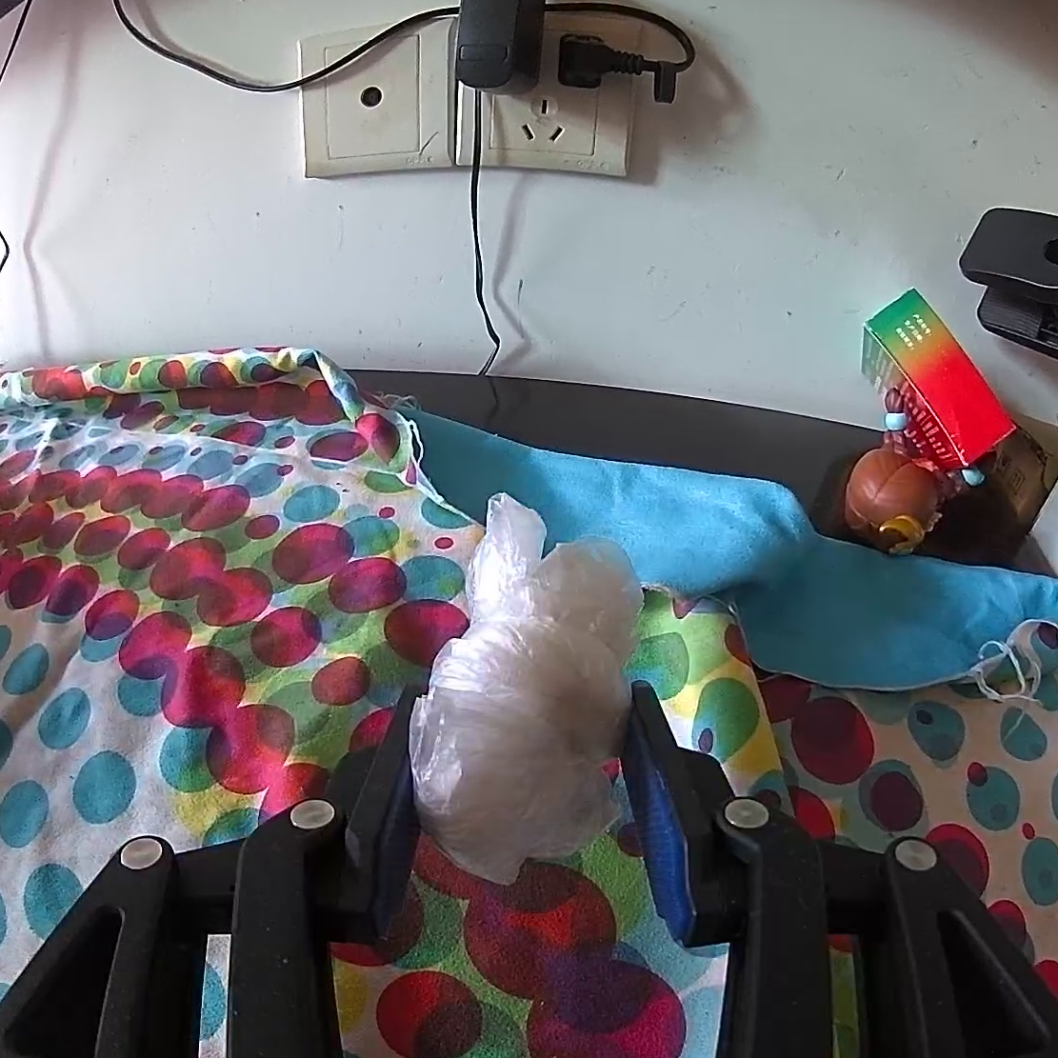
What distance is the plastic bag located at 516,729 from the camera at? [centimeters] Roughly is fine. 9cm from the camera.
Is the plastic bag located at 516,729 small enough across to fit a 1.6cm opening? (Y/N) N
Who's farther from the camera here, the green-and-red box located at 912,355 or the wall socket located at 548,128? Farther: the wall socket
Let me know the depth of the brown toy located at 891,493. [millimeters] Its depth is about 201mm.
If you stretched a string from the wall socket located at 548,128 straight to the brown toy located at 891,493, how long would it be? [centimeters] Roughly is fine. They're about 23cm apart.
